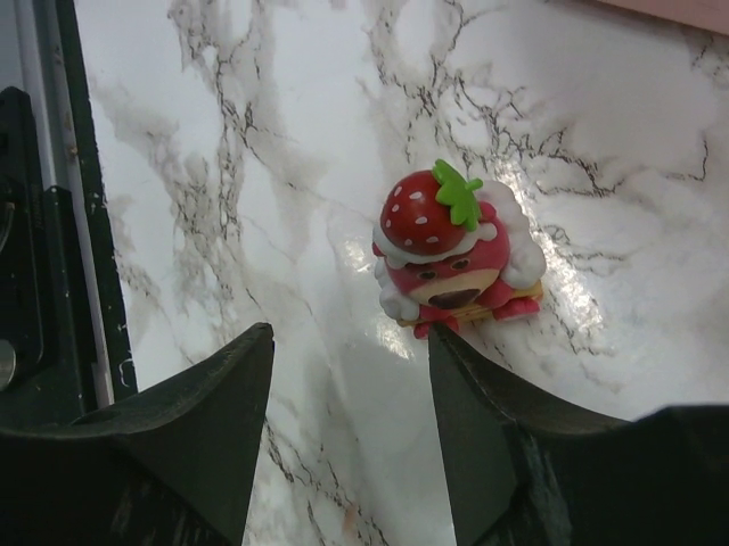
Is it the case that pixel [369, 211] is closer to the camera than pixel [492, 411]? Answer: No.
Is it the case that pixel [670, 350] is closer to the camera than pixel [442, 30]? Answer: Yes.
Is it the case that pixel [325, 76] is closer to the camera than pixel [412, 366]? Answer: No.
